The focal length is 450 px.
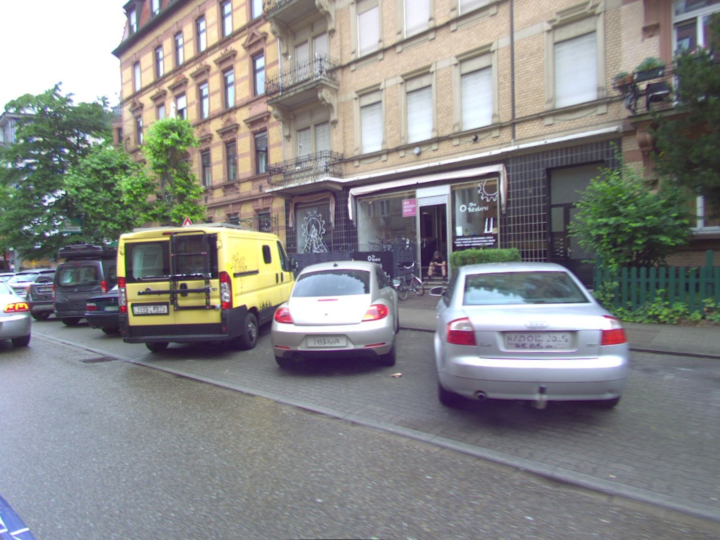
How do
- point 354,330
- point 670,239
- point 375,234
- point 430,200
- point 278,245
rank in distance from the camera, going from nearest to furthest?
point 354,330 < point 670,239 < point 278,245 < point 430,200 < point 375,234

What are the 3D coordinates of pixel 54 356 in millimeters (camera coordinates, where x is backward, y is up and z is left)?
(-8132, -1561, 5703)

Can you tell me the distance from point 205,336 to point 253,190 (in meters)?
15.4

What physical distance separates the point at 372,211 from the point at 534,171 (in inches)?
268

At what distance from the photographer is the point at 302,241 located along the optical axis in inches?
783

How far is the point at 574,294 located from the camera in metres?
4.05

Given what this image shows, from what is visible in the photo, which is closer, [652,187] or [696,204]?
[652,187]

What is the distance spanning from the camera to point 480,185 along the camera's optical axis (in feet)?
47.2

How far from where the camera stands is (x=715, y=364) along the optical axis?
5.85 meters

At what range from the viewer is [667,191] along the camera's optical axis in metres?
10.5

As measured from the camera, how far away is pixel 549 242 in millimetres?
13143

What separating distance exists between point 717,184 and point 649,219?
3.84ft

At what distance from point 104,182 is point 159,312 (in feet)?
64.3

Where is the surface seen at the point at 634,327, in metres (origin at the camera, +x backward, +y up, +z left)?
(-3.90, -0.47, -2.31)

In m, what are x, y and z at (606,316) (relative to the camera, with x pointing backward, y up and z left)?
(-3.77, -0.37, -2.01)

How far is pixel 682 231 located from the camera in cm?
892

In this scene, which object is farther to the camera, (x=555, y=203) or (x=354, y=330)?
(x=555, y=203)

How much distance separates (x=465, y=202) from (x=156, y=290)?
36.7 feet

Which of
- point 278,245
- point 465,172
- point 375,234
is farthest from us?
point 375,234

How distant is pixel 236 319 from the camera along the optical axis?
7179mm

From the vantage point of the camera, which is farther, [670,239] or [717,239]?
[717,239]

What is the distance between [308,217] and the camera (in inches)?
816

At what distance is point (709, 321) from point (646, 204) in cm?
278
